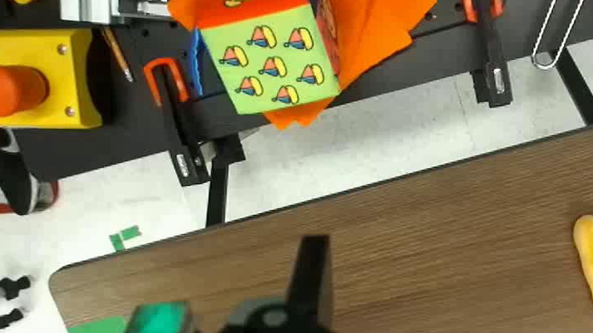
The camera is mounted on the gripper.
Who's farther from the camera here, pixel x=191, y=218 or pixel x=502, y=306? pixel x=191, y=218
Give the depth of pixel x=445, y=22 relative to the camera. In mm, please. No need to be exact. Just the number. 493
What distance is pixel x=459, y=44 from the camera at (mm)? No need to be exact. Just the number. 499
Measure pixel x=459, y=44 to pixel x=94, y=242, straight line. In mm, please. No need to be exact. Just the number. 1115
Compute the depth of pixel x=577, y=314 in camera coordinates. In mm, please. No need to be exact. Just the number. 529
